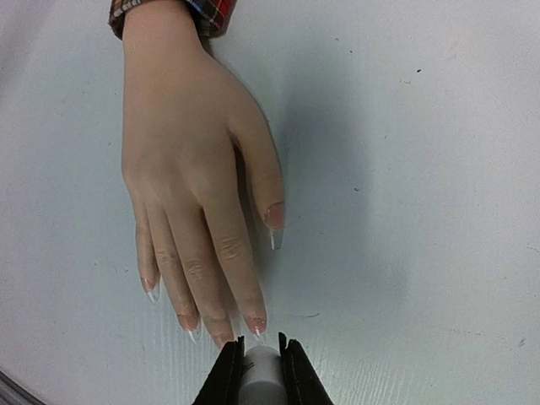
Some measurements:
Q1. how far apart the nails seen at (256, 324) and point (295, 213)
A: 1.6 inches B: 2.5 inches
A1. B

Q2. how far away is the small white cylinder seen at (261, 364) from the camera in this shot
A: 2.0 inches B: 4.5 inches C: 6.7 inches D: 3.0 inches
A2. D

Q3. In terms of depth, which comes first from the camera: the nails seen at (256, 324) or point (122, 198)?
A: the nails seen at (256, 324) B: point (122, 198)
A3. A

Q4. Please compare point (295, 213) and point (186, 162) and say which is nearer to the camera.
A: point (186, 162) B: point (295, 213)
A4. A

Q5. I need the actual distance from the small white cylinder seen at (261, 364) to point (122, 198), not the on-screen one.
A: 2.5 inches B: 3.8 inches C: 5.7 inches D: 1.7 inches
A5. C

Q6. Let me check the distance from point (235, 82) to point (503, 92).
A: 7.2 inches B: 4.5 inches
A6. A

